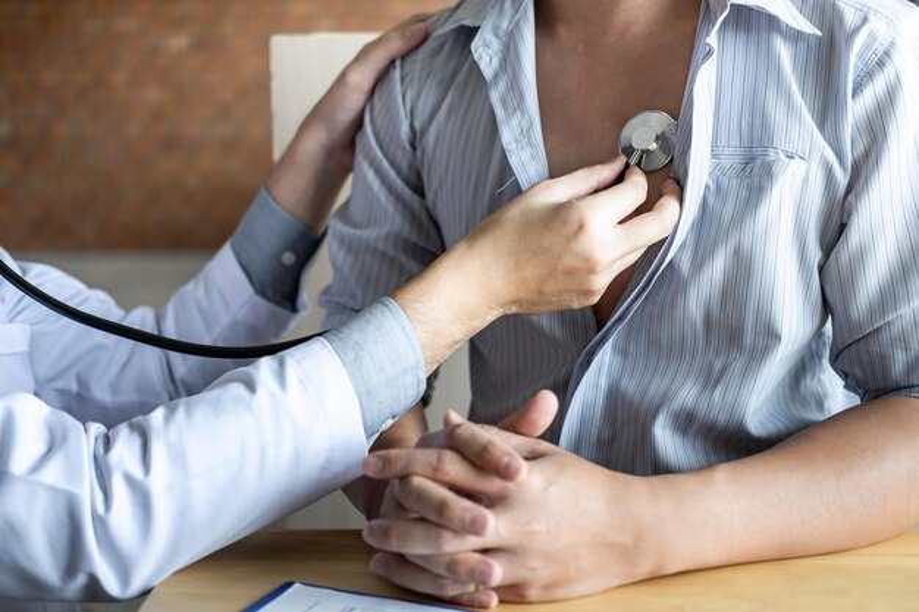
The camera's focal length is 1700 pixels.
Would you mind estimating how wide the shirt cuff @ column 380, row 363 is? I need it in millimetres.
62
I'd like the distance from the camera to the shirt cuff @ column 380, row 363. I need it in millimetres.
1334
